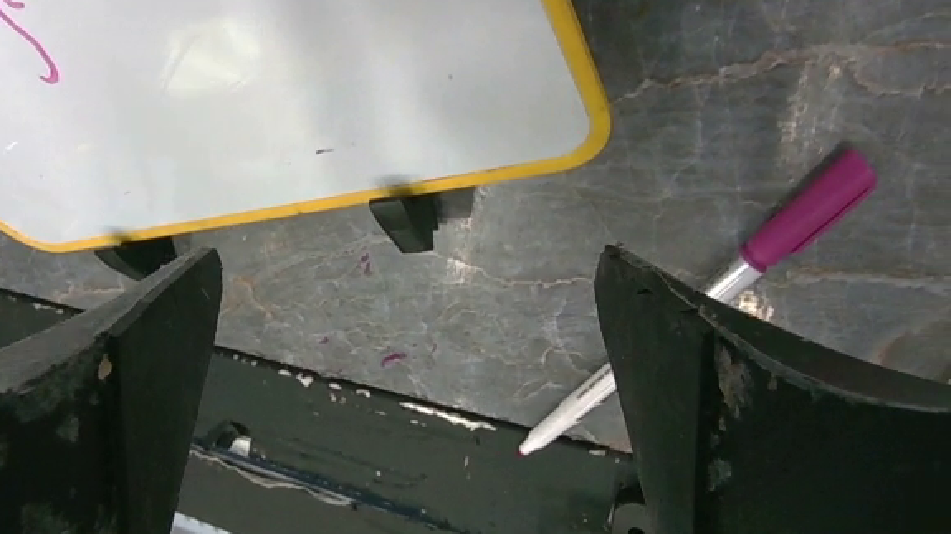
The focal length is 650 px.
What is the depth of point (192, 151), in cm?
23.7
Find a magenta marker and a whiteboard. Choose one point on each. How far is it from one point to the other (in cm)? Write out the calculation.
Magenta marker: at (845, 182), depth ~ 19.4 cm
Whiteboard: at (202, 9), depth ~ 18.3 cm
Offset in the image plane ~ 19.7 cm
Depth offset = 19.4 - 18.3 = 1.1 cm
Distance = sqrt(offset in the image plane**2 + depth offset**2) = sqrt(19.7**2 + 1.1**2) = 19.7 cm
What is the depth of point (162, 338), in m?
0.11
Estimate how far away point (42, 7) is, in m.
0.20
